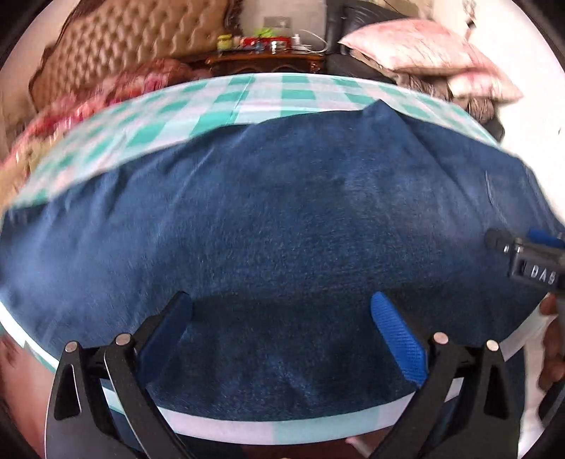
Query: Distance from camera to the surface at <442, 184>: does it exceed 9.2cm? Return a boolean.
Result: true
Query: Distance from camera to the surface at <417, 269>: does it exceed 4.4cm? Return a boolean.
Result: true
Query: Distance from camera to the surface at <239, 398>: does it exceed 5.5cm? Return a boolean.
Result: true
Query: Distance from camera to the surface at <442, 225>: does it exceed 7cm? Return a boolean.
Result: true
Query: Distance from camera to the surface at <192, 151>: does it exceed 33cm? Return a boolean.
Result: false
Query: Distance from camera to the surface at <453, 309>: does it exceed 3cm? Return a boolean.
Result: true
